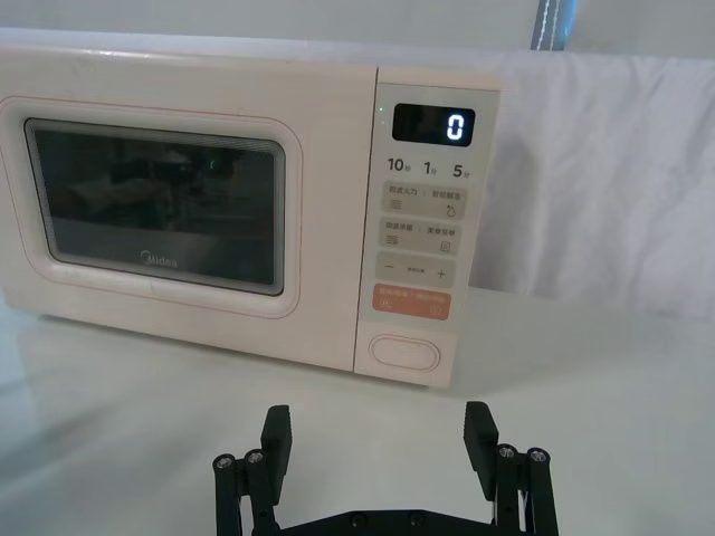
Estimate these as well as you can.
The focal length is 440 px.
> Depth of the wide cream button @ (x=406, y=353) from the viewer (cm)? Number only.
35.7
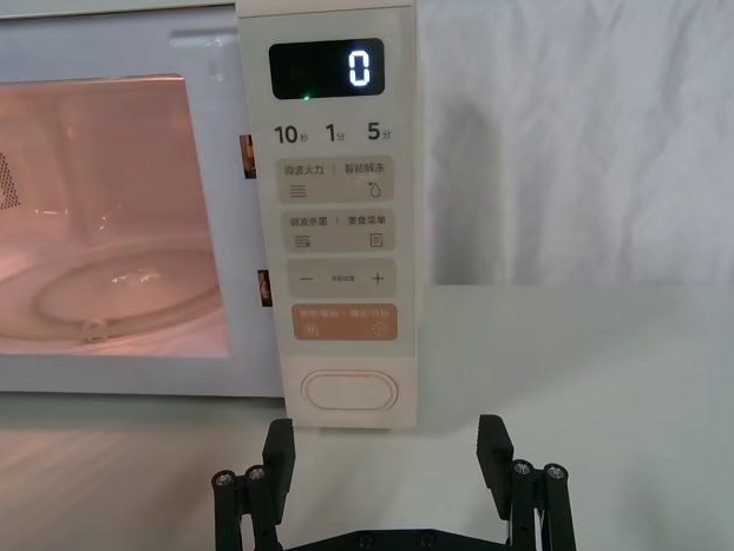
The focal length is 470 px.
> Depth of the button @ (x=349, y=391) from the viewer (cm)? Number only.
27.8
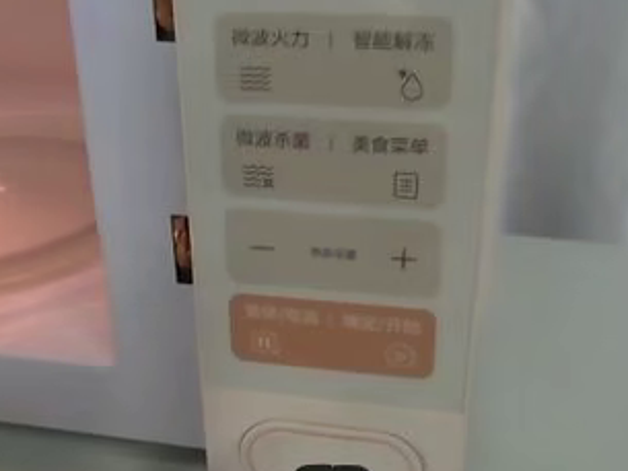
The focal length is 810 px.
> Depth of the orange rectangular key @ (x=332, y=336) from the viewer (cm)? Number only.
23.2
